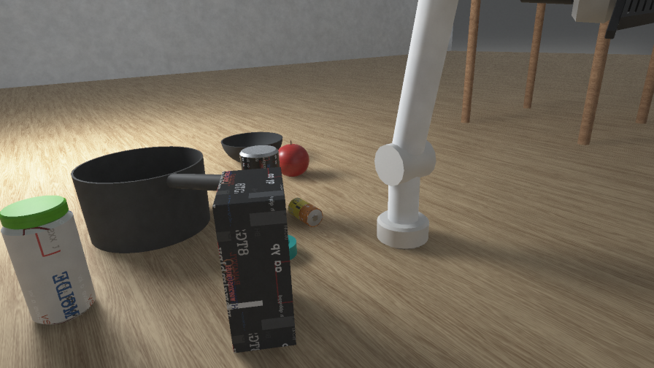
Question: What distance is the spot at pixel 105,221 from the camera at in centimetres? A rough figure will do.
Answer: 60cm

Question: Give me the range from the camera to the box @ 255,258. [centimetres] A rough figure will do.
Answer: 38cm

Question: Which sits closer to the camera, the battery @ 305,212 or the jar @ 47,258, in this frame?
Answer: The jar

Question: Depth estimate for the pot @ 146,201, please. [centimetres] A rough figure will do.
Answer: 60cm

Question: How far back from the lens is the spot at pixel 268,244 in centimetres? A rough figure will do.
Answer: 38cm

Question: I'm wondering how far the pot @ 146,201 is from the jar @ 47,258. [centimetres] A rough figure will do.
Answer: 17cm

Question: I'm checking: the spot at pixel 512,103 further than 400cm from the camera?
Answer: No

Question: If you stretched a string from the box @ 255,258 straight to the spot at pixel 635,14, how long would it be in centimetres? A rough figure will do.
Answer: 36cm

